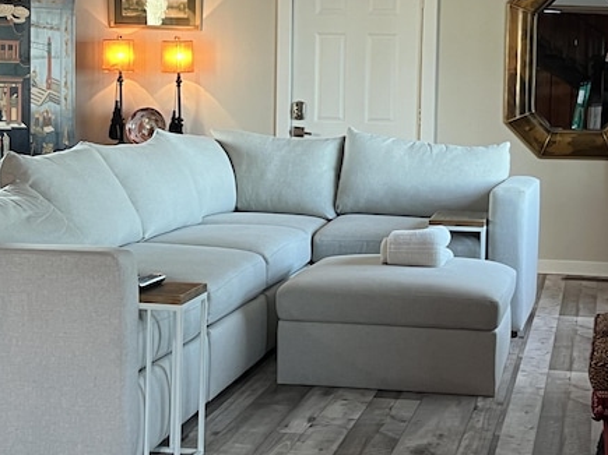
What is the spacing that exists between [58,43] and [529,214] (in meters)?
3.66

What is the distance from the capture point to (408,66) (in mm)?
8087

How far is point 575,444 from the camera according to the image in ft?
13.3

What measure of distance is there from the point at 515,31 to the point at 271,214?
7.94 feet

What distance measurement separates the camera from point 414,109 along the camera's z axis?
26.6ft

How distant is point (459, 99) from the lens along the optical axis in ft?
26.4

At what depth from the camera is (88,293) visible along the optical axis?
347 cm

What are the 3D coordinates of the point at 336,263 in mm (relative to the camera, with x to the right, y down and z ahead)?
(135, 149, 5128)

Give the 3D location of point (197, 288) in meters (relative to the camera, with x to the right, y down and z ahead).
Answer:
(-0.32, 0.19, 3.76)

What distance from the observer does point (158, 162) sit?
5707mm

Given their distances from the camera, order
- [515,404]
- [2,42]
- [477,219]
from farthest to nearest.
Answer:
[2,42]
[477,219]
[515,404]

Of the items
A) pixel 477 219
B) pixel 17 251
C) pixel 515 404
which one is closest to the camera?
pixel 17 251

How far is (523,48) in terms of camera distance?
25.8 feet

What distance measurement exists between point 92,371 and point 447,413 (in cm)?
146

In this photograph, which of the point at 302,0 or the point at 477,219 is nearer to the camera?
the point at 477,219

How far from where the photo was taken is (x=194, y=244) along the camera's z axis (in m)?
5.24

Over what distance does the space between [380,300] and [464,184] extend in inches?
72.9

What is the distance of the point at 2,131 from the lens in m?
7.76

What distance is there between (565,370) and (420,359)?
0.81m

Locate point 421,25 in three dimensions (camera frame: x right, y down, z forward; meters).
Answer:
(0.78, -1.34, 8.03)

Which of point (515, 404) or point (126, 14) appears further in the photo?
point (126, 14)

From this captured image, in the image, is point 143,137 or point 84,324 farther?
point 143,137

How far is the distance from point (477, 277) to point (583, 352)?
0.95 meters
